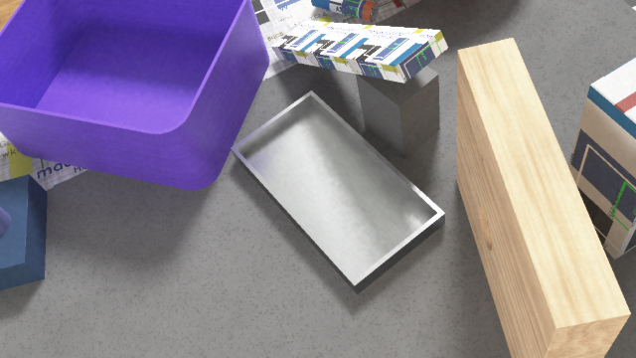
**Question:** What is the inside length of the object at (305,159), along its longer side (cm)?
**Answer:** 16.0

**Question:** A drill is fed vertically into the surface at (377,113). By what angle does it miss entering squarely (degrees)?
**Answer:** 90

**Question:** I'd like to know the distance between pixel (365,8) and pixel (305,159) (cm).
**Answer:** 16.7

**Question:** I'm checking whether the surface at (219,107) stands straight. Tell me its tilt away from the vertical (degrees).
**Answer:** 0

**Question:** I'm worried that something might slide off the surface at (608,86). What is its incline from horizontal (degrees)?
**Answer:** 0

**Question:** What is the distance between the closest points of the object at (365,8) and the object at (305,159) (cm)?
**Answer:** 10.2

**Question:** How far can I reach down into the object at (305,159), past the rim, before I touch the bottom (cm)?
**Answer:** 1.3

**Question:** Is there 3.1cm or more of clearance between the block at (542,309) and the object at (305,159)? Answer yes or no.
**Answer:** No.

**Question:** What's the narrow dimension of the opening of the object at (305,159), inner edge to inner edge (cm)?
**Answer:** 8.1

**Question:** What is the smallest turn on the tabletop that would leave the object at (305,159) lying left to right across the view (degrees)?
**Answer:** 52

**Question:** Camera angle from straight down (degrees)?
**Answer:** 33

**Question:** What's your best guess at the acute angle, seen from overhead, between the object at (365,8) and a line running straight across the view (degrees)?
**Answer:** 29

